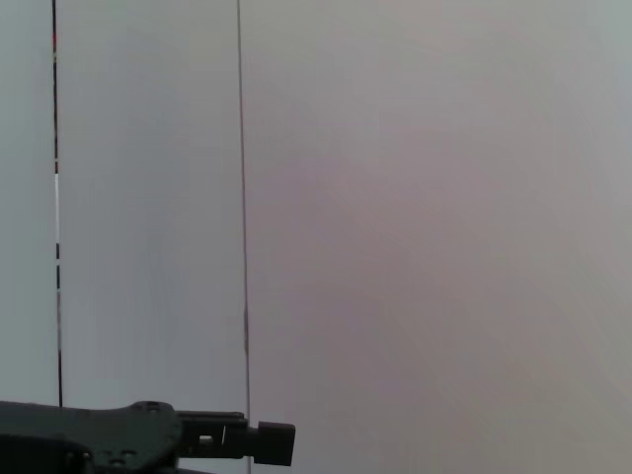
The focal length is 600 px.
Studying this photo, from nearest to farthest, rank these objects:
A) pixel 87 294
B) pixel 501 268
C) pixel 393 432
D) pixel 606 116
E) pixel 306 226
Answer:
pixel 606 116 → pixel 501 268 → pixel 393 432 → pixel 306 226 → pixel 87 294

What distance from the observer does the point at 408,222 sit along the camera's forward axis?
0.51 m

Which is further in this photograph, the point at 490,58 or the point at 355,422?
the point at 355,422

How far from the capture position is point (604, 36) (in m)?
0.41

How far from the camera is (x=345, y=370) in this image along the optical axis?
560mm

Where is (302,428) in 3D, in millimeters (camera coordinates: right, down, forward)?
(-20, 188, 594)

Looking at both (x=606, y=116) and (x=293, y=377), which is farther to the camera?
(x=293, y=377)

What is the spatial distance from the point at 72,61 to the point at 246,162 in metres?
0.40

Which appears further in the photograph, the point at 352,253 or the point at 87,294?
the point at 87,294

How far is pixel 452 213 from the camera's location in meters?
0.49

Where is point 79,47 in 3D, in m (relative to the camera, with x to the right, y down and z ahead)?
(-0.346, -0.272, 0.860)

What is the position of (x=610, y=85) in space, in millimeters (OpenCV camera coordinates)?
(195, -104, 409)

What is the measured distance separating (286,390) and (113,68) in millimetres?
495

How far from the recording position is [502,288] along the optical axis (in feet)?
1.51

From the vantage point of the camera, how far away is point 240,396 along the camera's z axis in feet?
2.14

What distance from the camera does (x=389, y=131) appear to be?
525 millimetres

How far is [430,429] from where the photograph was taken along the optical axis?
50.2 centimetres

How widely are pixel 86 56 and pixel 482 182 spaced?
630 mm

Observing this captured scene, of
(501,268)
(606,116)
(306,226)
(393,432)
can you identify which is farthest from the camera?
(306,226)

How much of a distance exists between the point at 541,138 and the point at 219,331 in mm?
404

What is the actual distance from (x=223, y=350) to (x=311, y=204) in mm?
206

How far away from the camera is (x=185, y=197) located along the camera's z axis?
0.71 meters

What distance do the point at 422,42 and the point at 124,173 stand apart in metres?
0.46
